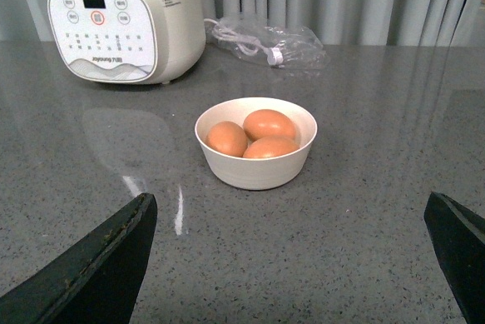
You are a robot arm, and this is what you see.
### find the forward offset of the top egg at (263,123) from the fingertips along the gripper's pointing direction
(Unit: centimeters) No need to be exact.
22

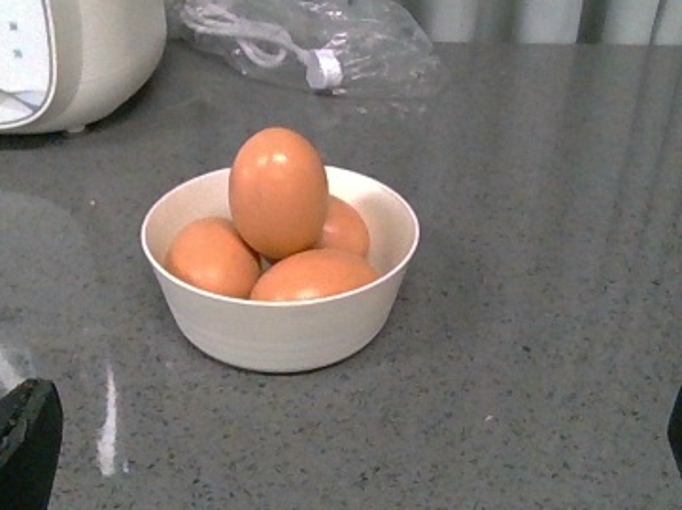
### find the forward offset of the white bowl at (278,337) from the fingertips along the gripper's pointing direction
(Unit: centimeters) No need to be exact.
15

